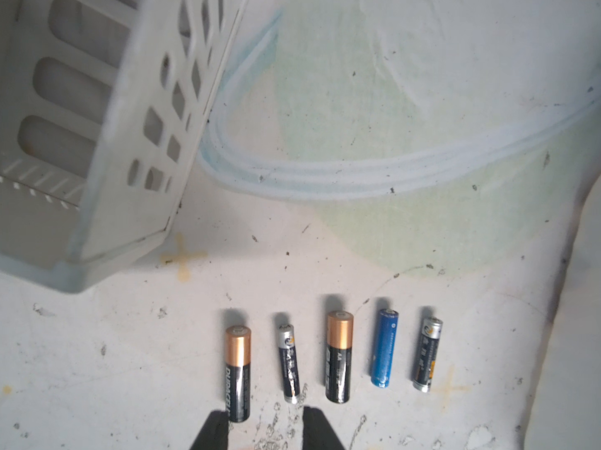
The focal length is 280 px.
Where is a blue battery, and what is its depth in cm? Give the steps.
Position in the image: (388, 316)
Edges: (379, 387), (389, 309)
Span in the image = sqrt((389 - 379)**2 + (387 - 309)**2) = 79 px
True span ~ 4.5 cm
Depth = focal length * true span / span in the image = 280 * 4.5 / 79 = 15.9 cm
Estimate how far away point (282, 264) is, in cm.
15.2
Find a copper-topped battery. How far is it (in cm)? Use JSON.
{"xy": [338, 318], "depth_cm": 15.1}
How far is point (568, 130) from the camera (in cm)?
15.8
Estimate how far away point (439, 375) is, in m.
0.178
